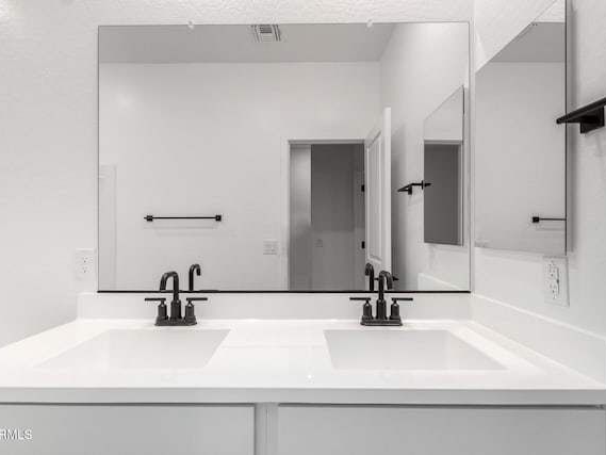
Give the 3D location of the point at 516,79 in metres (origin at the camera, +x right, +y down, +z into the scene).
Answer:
(0.57, -0.40, 1.12)

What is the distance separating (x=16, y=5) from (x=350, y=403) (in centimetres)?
173

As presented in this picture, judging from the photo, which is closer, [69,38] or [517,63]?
[517,63]

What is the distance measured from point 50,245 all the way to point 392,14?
4.85ft

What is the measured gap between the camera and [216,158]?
1497mm

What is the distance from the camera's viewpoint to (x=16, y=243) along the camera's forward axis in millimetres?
1479

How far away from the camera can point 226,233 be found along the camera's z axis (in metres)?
1.49

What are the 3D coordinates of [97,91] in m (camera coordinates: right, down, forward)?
(-0.74, -0.49, 1.47)

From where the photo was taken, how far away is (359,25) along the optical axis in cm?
148

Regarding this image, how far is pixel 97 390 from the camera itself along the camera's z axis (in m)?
0.80

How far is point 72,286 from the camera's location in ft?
4.86

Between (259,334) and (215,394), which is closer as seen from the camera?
(215,394)

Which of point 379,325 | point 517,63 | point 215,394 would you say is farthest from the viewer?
point 379,325

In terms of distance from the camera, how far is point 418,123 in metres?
1.49

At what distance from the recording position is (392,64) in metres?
1.50

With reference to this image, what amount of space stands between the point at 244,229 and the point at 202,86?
54cm

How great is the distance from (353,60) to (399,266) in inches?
30.2

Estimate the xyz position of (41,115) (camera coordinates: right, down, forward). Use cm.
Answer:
(-94, -40, 146)

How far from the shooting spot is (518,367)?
3.13ft

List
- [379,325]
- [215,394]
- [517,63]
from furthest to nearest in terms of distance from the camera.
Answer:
[379,325] > [517,63] > [215,394]

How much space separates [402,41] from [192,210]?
38.0 inches

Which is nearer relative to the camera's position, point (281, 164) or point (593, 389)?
point (593, 389)

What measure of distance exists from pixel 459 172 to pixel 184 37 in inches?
42.9
